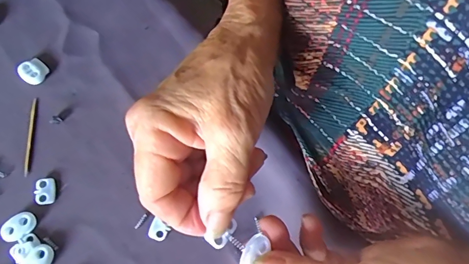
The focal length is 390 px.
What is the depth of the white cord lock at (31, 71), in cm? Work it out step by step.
Edges: (21, 62), (43, 82)
Actual size ≈ 2.3 cm
Size in the image = √((43 − 21)² + (82 − 62)²) = 30 px
Depth = focal length × actual size / size in the image = 390 × 2.3 / 30 = 29.9 cm
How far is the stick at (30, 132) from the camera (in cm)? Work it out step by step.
Edges: (35, 97), (25, 176)
Actual size ≈ 5.9 cm
Size in the image = √((35 − 25)² + (176 − 97)²) = 80 px
Depth = focal length × actual size / size in the image = 390 × 5.9 / 80 = 28.8 cm
